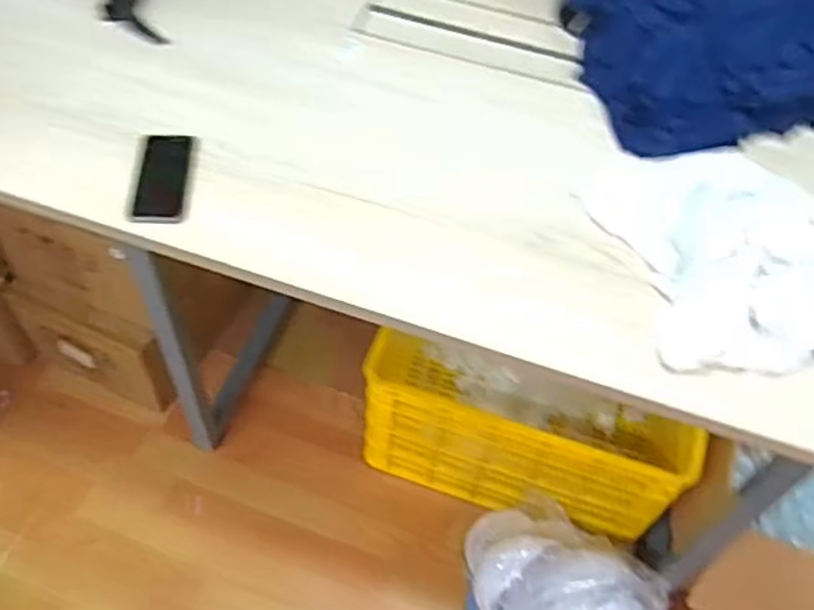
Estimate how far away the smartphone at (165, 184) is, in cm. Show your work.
Edges: (169, 134), (154, 223)
Actual size parallel to the image plane ≈ 13.0 cm
Size in pixels = √((169 - 154)² + (223 - 134)²) = 90 px
Focal length ≈ 790 px
Depth = focal length × actual size / size in pixels = 790 × 13.0 / 90 = 114.1 cm
